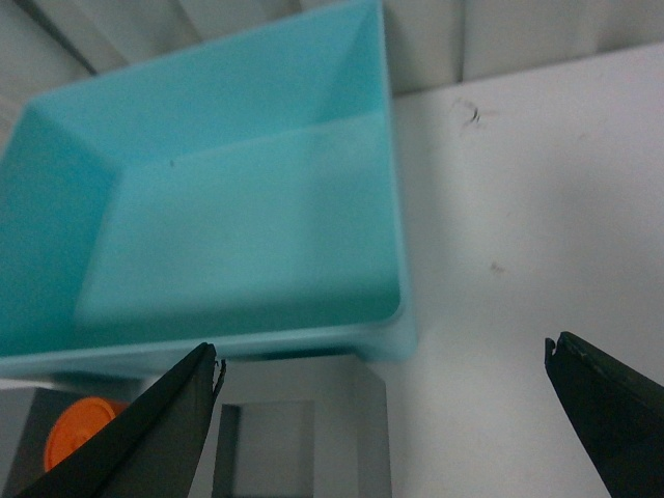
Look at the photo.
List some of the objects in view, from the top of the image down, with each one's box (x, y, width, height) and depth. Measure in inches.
1. teal plastic bin: [0, 1, 415, 375]; 14.6 in
2. orange round object: [44, 397, 85, 75]; 8.8 in

